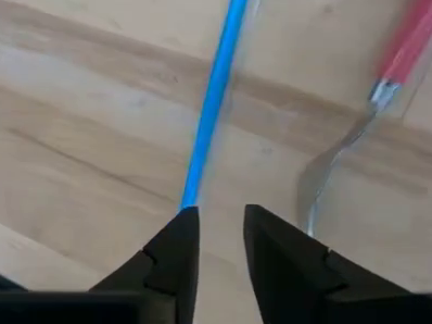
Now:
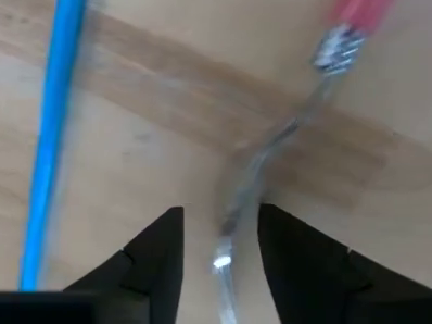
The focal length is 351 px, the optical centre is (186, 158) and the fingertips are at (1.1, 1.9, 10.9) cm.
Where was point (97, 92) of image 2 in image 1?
[233, 124]
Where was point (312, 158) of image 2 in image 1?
[390, 158]
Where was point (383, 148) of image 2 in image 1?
out of view
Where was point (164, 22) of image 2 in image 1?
[284, 74]
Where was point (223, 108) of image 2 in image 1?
[325, 128]
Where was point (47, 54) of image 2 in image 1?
[203, 98]
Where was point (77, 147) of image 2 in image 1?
[217, 160]
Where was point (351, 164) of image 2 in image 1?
[419, 162]
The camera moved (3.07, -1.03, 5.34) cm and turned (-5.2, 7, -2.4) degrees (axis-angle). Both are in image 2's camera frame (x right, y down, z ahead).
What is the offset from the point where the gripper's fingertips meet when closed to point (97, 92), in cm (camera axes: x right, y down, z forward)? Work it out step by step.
Match in image 1: (233, 124)
Lens distortion: small
With the camera's turn undone = (233, 124) rotated by (5.2, -7, 2.4) degrees = (192, 93)
Parallax in x = 192 - 97 = 95 px
Pixels from centre = 192 - 186 = 6 px
Depth = (focal length * move right - pixels from centre * move ahead) / parallax = (351 * 3.07 - 6 * 5.34) / 95 = (1077.57 - 32.04) / 95 = 1045.53 / 95 = 11.0 cm
Right of the camera = (x - centre x) * depth / focal length = (97 - 186) * 11.0 / 351 = -2.8 cm
Down from the camera = (y - centre y) * depth / focal length = (92 - 158) * 11.0 / 351 = -2.1 cm
From the fingertips = (right, down, depth) - fingertips = (-2.8, -2.1, 11.0) - (1.1, 1.9, 10.9) = (-3.9, -4.0, 0.1) cm
Between the fingers? no
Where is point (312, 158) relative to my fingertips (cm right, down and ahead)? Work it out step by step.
Match in image 1: (390, 158)
Lens distortion: small, but the point shifts too little to triangulate reliably
Depth by eye: about 9.9 cm
Right of the camera = (x - centre x) * depth / focal length = (312 - 186) * 9.9 / 351 = 3.6 cm
Down from the camera = (y - centre y) * depth / focal length = (158 - 158) * 9.9 / 351 = 0.0 cm
From the fingertips = (right, down, depth) - fingertips = (3.6, 0.0, 9.9) - (1.1, 1.9, 10.9) = (2.5, -1.9, -1.0) cm
Between the fingers? no
